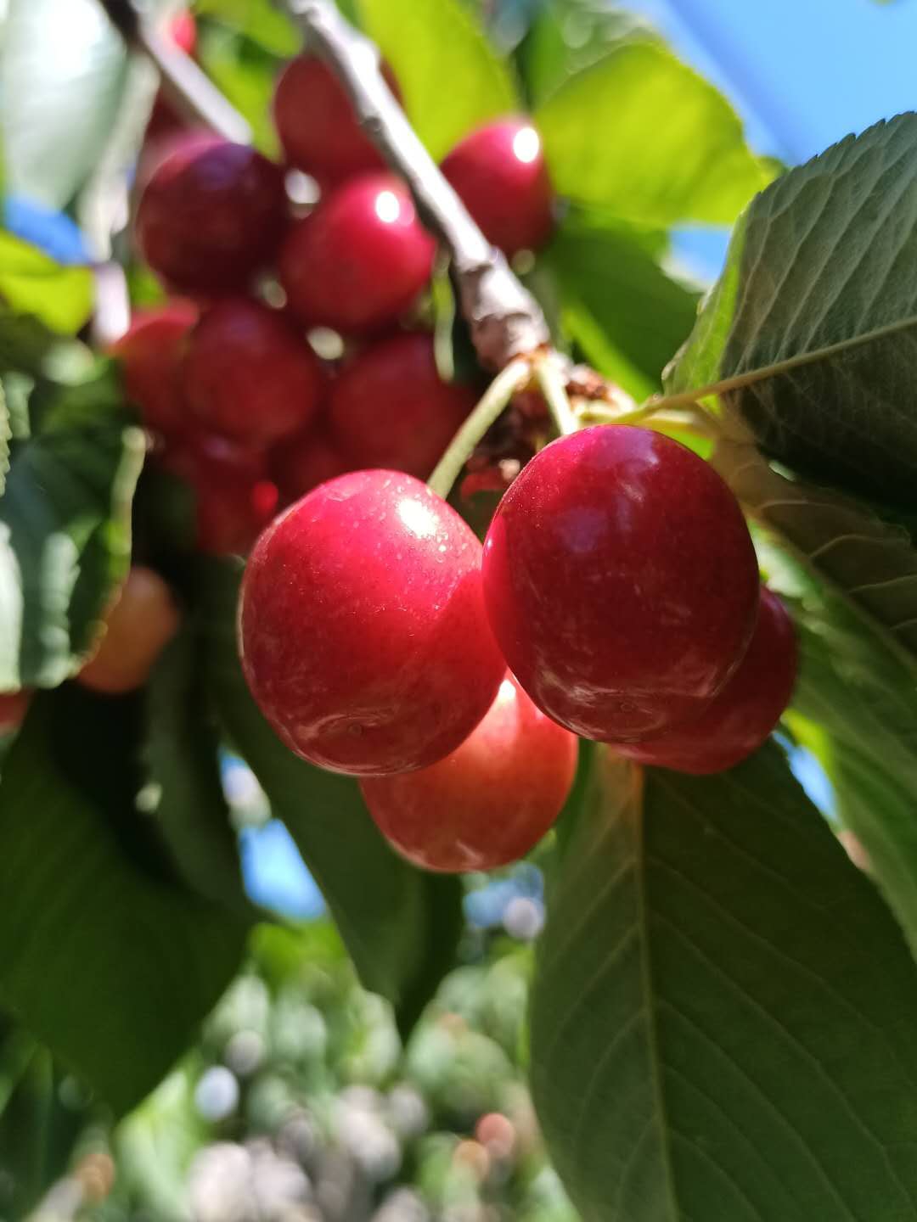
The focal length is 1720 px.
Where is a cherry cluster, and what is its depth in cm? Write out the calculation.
Location: (524, 602)
Opposite edges: (250, 675), (778, 602)
Size in the image = √((778 - 250)² + (675 - 602)²) = 533 px
Actual size ≈ 4.0 cm
Depth = focal length · actual size / size in the image = 1720 · 4.0 / 533 = 12.9 cm
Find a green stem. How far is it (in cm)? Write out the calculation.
Location: (480, 423)
Opposite edges: (433, 490), (526, 357)
Size in the image = √((526 - 433)² + (490 - 357)²) = 162 px
Actual size ≈ 1.4 cm
Depth = focal length · actual size / size in the image = 1720 · 1.4 / 162 = 14.9 cm
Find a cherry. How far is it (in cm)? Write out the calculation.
Location: (620, 582)
Opposite edges: (605, 425), (635, 738)
Size in the image = √((635 - 605)² + (738 - 425)²) = 314 px
Actual size ≈ 2.3 cm
Depth = focal length · actual size / size in the image = 1720 · 2.3 / 314 = 12.6 cm
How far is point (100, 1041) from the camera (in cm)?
20.5
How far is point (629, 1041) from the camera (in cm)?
17.0
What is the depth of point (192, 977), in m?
0.211
